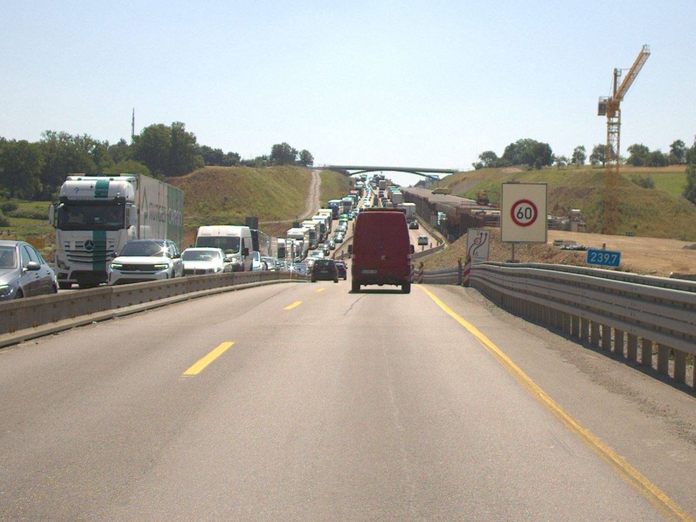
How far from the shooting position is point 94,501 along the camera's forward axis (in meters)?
9.45

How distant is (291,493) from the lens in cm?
984

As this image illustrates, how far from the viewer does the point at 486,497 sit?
975cm

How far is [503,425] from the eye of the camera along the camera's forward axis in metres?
13.5

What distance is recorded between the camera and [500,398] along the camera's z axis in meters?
15.9

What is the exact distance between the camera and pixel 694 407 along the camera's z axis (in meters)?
15.3

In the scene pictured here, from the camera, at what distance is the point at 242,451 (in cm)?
1169

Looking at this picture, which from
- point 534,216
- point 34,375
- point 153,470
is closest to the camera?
point 153,470

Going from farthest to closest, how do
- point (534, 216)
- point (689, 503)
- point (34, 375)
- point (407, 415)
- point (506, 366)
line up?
1. point (534, 216)
2. point (506, 366)
3. point (34, 375)
4. point (407, 415)
5. point (689, 503)

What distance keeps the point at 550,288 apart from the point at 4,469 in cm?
2064

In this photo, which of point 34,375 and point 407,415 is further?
point 34,375

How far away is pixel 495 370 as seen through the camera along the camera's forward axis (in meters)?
19.1

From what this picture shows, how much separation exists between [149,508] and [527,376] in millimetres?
9633

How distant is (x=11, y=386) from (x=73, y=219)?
41111 mm

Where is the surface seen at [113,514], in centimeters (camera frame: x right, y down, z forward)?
(-129, 139, 899)

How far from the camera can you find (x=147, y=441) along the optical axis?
12.1 metres

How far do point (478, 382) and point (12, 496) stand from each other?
8.51 m

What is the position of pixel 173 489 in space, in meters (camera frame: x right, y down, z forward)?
(-1.07, 1.39, 9.98)

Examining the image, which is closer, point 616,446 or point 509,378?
point 616,446

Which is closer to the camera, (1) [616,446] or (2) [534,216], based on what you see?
(1) [616,446]

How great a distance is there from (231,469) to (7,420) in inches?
126

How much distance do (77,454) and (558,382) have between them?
7633mm

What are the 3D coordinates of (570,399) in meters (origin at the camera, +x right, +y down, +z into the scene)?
(2.17, 1.34, 15.82)
